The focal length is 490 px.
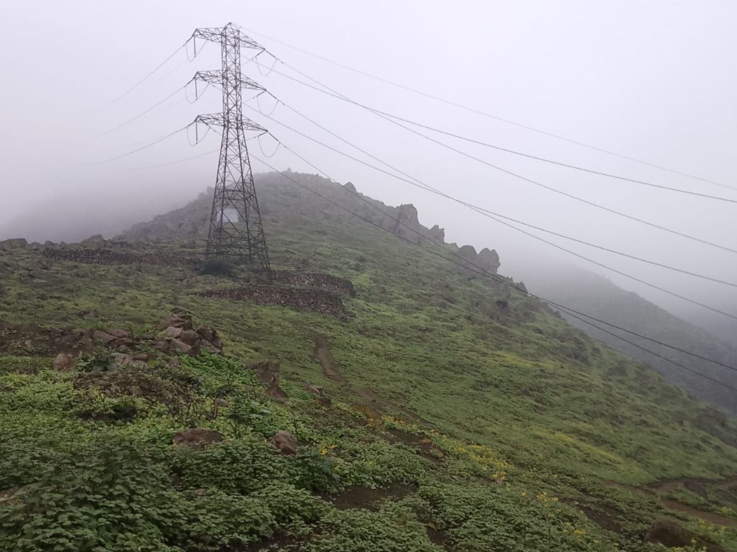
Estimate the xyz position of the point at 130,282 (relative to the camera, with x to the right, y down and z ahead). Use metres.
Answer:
(-20.01, 0.61, 43.61)

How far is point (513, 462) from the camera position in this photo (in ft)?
71.1

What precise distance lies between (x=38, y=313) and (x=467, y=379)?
2843 cm

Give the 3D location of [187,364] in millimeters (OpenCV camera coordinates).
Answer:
(-7235, 3586, 20578)

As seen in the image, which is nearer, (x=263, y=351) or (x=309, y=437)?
(x=309, y=437)

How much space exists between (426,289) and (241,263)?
106 ft

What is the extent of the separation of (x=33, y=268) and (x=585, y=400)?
4784 cm

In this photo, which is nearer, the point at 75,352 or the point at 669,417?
the point at 75,352

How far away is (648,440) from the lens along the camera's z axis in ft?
126

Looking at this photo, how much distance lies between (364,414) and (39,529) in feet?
46.9

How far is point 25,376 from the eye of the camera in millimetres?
15520

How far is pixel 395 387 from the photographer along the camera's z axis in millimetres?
30358

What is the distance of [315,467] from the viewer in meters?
12.3

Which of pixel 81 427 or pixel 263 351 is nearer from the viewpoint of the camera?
pixel 81 427

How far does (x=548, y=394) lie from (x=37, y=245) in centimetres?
5116

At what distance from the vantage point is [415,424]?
2290cm

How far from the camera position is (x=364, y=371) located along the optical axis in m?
32.8

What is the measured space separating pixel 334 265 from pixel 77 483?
64815 millimetres

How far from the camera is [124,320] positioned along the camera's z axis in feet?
93.2

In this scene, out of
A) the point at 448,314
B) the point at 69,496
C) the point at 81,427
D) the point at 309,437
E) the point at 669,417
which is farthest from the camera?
the point at 448,314

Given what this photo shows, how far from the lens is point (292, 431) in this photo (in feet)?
49.7

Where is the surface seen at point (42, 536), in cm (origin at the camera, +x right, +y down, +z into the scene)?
(-413, 334, 668)

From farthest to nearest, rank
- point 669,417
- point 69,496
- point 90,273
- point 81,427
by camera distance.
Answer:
point 669,417, point 90,273, point 81,427, point 69,496
